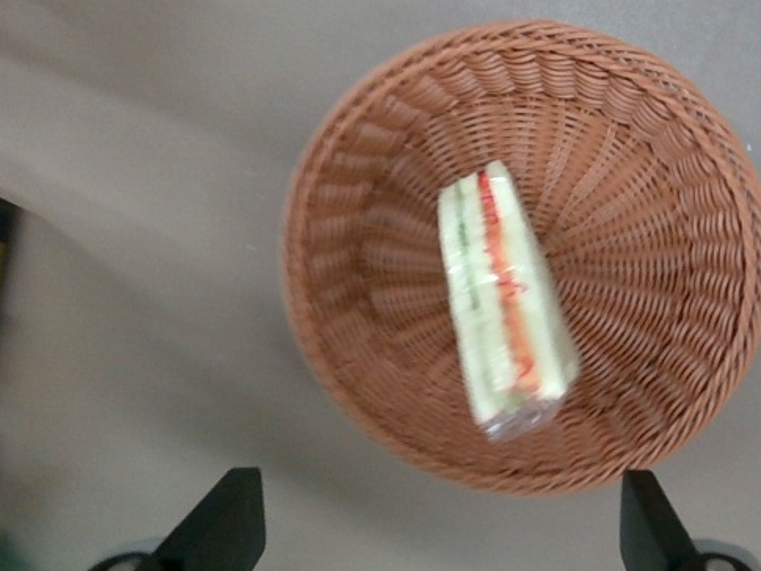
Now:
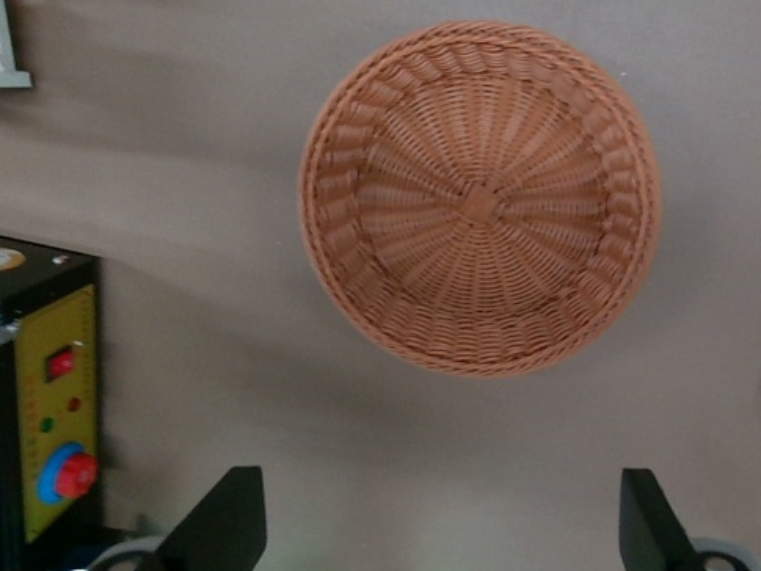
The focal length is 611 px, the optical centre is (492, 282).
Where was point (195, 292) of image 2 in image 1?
[131, 281]
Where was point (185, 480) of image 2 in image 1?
[65, 504]
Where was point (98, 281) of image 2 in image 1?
[9, 238]
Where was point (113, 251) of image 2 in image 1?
[38, 205]
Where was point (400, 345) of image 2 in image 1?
[372, 422]
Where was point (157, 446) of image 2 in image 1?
[40, 454]
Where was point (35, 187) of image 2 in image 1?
out of view
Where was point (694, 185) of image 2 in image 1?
out of view
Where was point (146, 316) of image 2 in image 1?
[63, 294]
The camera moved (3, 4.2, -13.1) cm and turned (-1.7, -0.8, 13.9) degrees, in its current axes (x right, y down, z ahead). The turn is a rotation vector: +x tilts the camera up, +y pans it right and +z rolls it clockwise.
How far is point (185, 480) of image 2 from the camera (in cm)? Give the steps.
Match in image 1: (65, 504)
Lens distortion: small
With the camera's turn undone = (65, 504) rotated by (1.7, 0.8, -13.9) degrees = (145, 575)
Disparity in y = 575 - 480 = 95 px
Pixels from centre = 575 - 282 = 293 px
Depth = (focal length * move down - pixels from centre * move ahead) / disparity = (611 * 4.2 - 293 * (-13.1)) / 95 = (2566.2 - (-3838.3)) / 95 = 6404.5 / 95 = 67.4 cm
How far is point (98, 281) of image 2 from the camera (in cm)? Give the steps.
Match in image 1: (9, 238)
Lens distortion: small
With the camera's turn undone = (9, 238) rotated by (1.7, 0.8, -13.9) degrees = (24, 336)
Disparity in x = 24 - 98 = -74 px
Pixels from centre = 24 - 492 = -468 px
Depth = (focal length * move right - pixels from centre * move ahead) / disparity = (611 * 3 - (-468) * (-13.1)) / (-74) = (1833 - 6130.8) / (-74) = -4297.8 / (-74) = 58.1 cm
